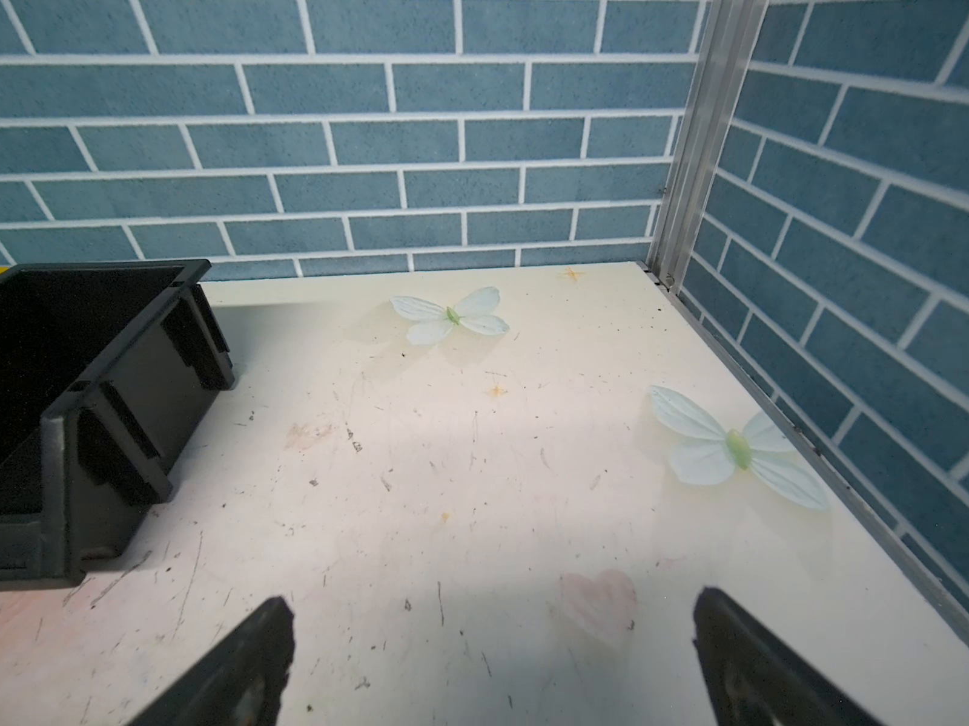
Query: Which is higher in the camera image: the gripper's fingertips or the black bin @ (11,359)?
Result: In the camera image, the black bin @ (11,359) appears higher than the gripper's fingertips.
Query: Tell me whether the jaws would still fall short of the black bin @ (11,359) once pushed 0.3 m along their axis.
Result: no
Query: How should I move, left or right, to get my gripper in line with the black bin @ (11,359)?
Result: Left, no doubt.
